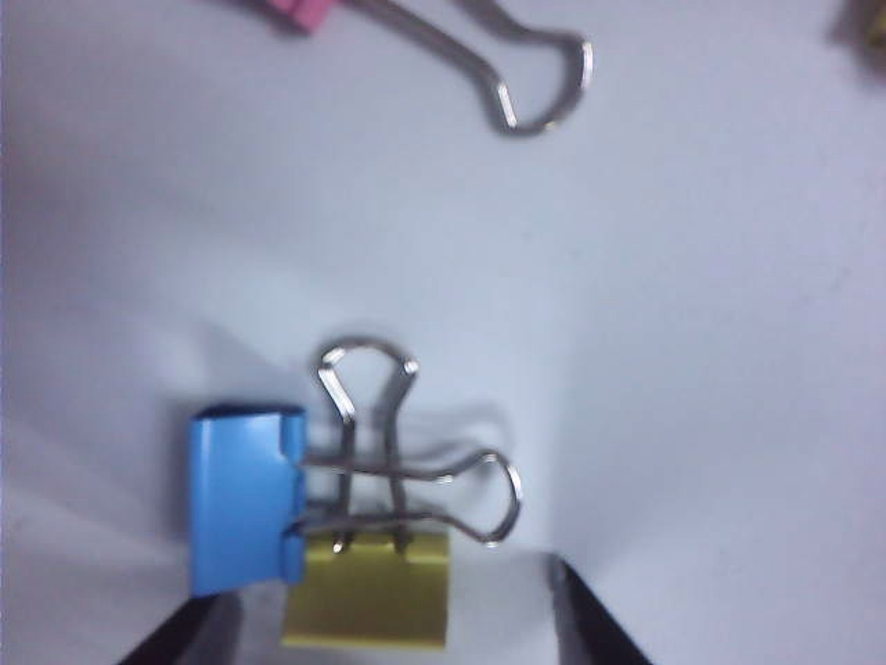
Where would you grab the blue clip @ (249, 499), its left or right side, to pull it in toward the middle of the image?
right

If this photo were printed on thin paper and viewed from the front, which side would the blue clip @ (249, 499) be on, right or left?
left

